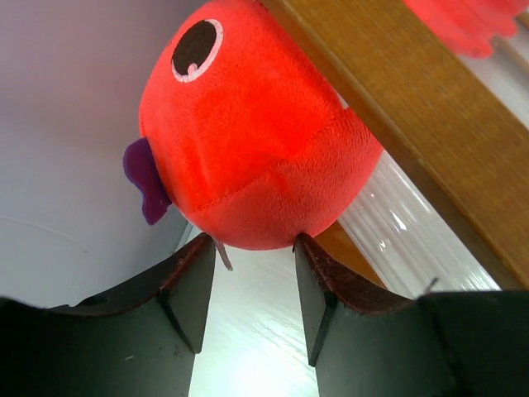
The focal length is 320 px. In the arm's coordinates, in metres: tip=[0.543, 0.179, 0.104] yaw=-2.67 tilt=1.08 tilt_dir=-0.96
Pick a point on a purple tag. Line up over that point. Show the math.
Purple tag: pixel (138, 159)
Going straight down, the gripper lands at: (254, 238)
Offset right in the image ~ -0.031 m
Offset up in the image ~ 0.027 m
Image right, in the arm's axes = (cos(yaw), sin(yaw)) = (cos(-2.67), sin(-2.67)) = (-0.891, -0.454)
Image up, in the arm's axes = (-sin(yaw), cos(yaw)) = (0.454, -0.891)
Move = offset right * image right + offset up * image up = -0.031 * (-0.891, -0.454) + 0.027 * (0.454, -0.891) = (0.040, -0.010) m
Target = tip + move = (0.543, 0.179) + (0.040, -0.010) = (0.583, 0.169) m
Length of the move = sqrt(0.040**2 + (-0.010)**2) = 0.041 m
Lined up to begin with (within 0.02 m)? 0.041 >= 0.02, so no
